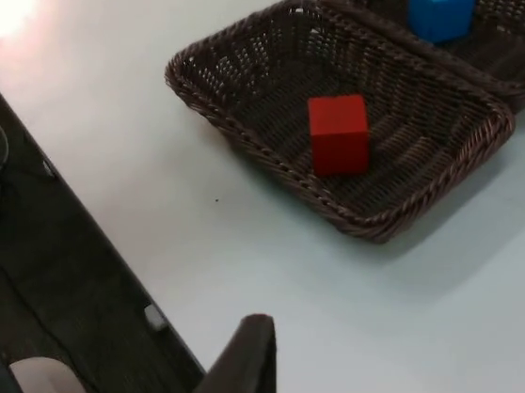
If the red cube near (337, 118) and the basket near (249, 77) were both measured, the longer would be the basket.
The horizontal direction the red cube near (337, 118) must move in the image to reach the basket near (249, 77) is left.
